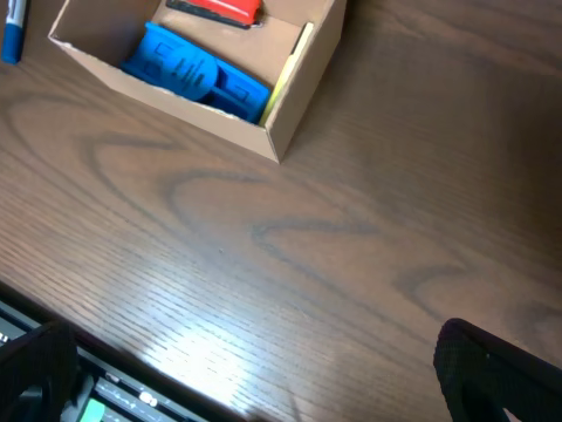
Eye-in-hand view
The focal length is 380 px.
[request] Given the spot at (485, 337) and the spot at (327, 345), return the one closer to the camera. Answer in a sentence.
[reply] Of the spot at (485, 337) and the spot at (327, 345), the camera is closer to the spot at (485, 337).
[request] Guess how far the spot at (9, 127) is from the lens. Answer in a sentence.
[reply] Along the camera's viewing axis, the spot at (9, 127) is 37.9 cm out.
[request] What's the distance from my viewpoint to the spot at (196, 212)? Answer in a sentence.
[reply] In camera coordinates, the spot at (196, 212) has a depth of 35.5 cm.
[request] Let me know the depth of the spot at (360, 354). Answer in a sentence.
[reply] In this image, the depth of the spot at (360, 354) is roughly 33.1 cm.
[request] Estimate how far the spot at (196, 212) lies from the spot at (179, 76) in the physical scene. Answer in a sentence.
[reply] Between the spot at (179, 76) and the spot at (196, 212), the distance is 12.4 cm.
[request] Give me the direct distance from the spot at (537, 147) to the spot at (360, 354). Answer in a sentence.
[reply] Measured in 3D, the distance from the spot at (537, 147) to the spot at (360, 354) is 23.4 cm.
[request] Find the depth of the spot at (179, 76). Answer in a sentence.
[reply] The camera sees the spot at (179, 76) at a depth of 33.5 cm.
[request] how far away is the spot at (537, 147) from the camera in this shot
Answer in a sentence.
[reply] The camera sees the spot at (537, 147) at a depth of 34.0 cm.
